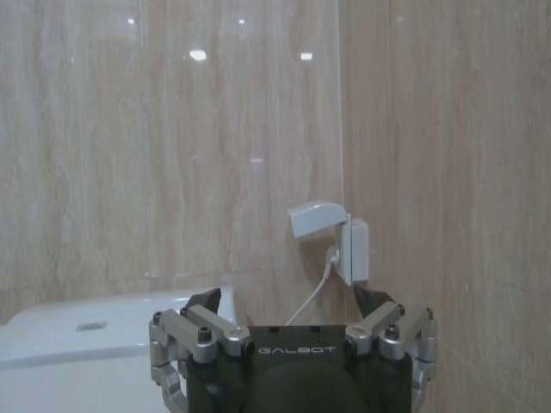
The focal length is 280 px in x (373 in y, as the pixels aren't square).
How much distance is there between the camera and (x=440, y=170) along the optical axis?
0.320 m

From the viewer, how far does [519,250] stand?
0.224 m

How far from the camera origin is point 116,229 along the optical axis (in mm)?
570

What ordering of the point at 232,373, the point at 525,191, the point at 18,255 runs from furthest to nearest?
the point at 18,255 → the point at 525,191 → the point at 232,373

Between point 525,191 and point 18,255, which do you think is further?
point 18,255

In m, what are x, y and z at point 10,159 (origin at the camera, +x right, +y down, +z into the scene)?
(-0.548, -0.082, 0.561)

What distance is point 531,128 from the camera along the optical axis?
0.690 feet

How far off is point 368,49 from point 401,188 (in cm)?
21.8

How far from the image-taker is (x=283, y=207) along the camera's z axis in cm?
59.8

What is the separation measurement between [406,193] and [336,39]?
0.361 metres

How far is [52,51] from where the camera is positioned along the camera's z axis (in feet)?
1.902

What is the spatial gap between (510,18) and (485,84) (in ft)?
0.133

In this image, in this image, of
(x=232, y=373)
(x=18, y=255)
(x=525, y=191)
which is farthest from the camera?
(x=18, y=255)

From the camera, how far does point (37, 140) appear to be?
1.861 feet

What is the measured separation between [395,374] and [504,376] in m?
0.210

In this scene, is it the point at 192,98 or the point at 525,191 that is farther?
the point at 192,98

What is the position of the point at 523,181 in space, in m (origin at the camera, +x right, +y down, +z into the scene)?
(0.194, -0.018, 0.218)

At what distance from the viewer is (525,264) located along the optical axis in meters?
0.219

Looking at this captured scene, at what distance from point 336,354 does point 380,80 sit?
431 mm

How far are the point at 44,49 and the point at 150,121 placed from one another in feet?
0.814

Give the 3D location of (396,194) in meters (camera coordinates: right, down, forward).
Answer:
(0.180, -0.022, 0.426)

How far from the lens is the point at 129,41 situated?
595mm
